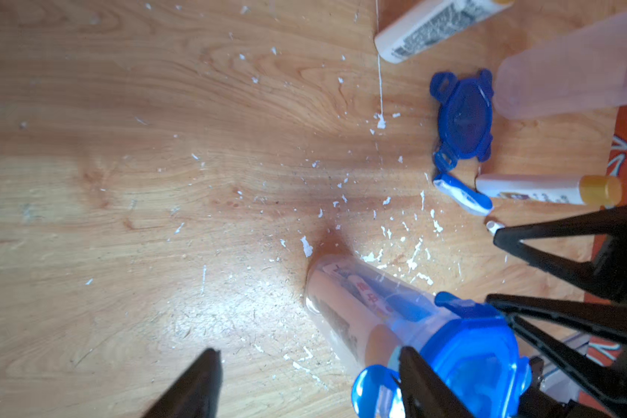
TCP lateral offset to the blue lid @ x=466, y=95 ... Right by 18.0 centimetres.
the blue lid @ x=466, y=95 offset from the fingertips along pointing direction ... 25.4 centimetres.
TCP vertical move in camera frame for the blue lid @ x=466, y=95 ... Up.
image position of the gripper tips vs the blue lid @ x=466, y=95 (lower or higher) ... Lower.
